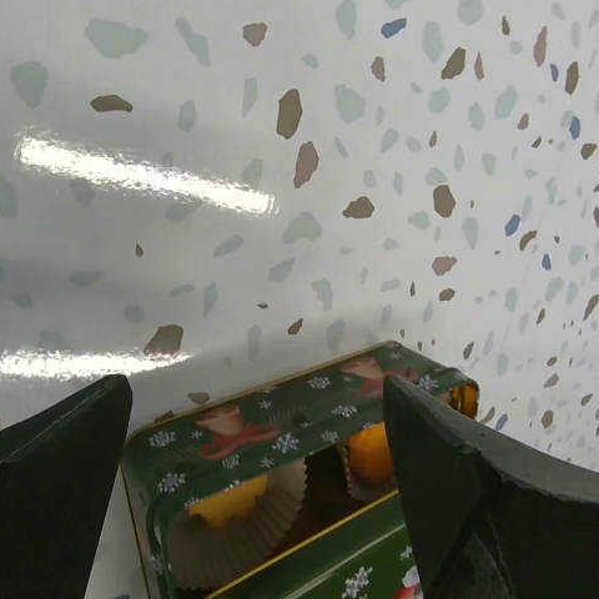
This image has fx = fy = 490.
After the yellow cookie at pixel (230, 503) and the orange cookie at pixel (372, 453) trade places, the orange cookie at pixel (372, 453) ends up on which side of where it started in the image, right or left?
Left

From the camera's view, a person staring at the orange cookie at pixel (372, 453) hears 'look at the yellow cookie at pixel (230, 503)'. Which way do they turn, right or left?
Left

